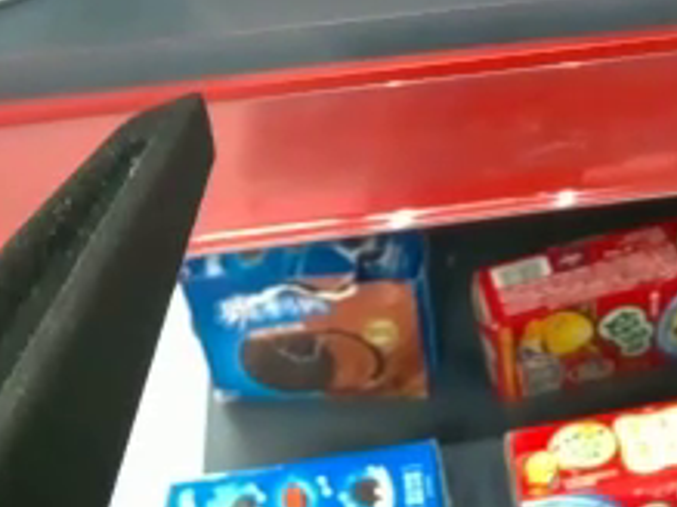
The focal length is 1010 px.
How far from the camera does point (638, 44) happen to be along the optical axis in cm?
20.8

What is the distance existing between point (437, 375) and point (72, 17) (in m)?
0.405

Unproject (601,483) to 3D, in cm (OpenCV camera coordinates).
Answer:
(12.4, 10.9, 46.9)

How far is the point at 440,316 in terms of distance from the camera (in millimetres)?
608

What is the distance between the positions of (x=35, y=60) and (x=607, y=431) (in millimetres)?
343

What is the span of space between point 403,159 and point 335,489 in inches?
11.44

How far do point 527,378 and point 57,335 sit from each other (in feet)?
1.621

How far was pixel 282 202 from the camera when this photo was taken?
0.232 metres

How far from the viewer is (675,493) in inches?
18.85

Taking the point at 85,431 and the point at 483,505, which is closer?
the point at 85,431

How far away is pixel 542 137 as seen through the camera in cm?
22.0

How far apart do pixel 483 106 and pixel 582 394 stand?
1.288 ft

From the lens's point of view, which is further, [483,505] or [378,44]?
[483,505]

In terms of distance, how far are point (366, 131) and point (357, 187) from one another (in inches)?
0.56

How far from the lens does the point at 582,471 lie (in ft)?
1.547

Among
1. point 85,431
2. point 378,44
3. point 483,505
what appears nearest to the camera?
point 85,431

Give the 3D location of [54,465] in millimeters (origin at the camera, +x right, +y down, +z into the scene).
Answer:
(-23, 18, 92)

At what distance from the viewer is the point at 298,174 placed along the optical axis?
0.747 ft

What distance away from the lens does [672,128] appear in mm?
217

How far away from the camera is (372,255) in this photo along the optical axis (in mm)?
541

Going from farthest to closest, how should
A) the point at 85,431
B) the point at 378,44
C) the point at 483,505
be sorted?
1. the point at 483,505
2. the point at 378,44
3. the point at 85,431

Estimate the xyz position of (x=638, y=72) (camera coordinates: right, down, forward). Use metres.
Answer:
(0.065, -0.039, 0.210)
